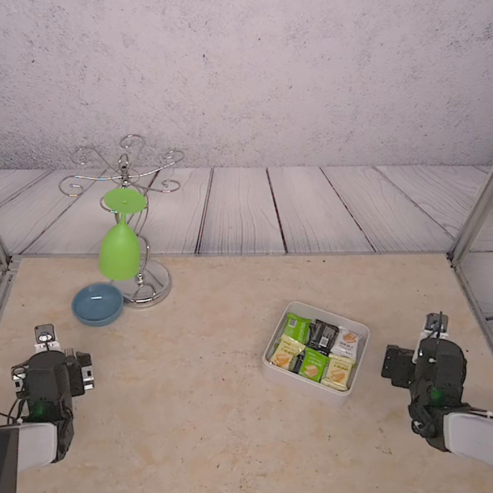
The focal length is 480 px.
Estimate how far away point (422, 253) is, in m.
1.261
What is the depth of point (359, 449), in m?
0.909
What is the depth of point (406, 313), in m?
1.128
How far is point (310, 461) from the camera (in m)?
0.895
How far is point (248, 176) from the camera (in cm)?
110.1
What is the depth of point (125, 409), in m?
0.964
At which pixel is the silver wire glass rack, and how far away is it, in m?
(147, 289), 1.186 m
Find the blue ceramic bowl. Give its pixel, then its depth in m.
(97, 304), 1.116 m
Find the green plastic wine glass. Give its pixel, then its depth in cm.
(119, 255), 93.2 cm
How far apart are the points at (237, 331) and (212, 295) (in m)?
0.123
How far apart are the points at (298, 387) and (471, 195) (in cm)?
63.9
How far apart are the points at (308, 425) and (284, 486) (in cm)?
13.3
